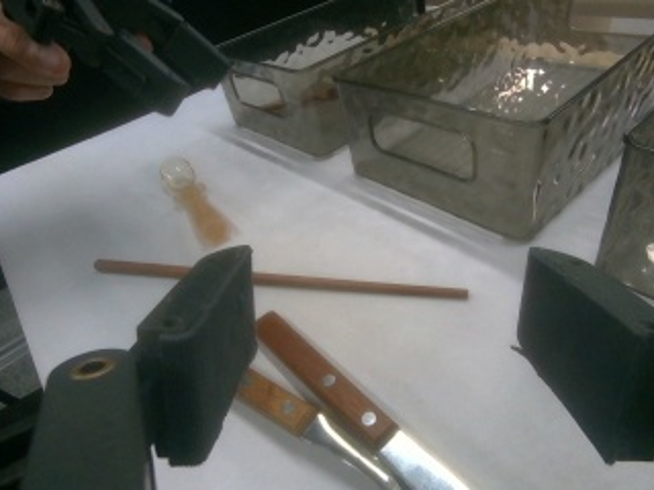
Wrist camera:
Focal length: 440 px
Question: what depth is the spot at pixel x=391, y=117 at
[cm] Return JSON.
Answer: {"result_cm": 30.5}

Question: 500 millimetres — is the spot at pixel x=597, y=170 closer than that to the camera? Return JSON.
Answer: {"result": true}

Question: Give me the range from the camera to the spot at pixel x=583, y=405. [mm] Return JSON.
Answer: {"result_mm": 78}

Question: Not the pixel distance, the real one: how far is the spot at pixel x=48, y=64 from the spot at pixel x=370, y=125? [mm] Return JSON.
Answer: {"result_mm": 206}

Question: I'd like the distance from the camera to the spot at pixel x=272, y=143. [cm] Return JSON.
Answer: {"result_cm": 41.5}

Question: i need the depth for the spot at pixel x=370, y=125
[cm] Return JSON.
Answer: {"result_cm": 29.6}

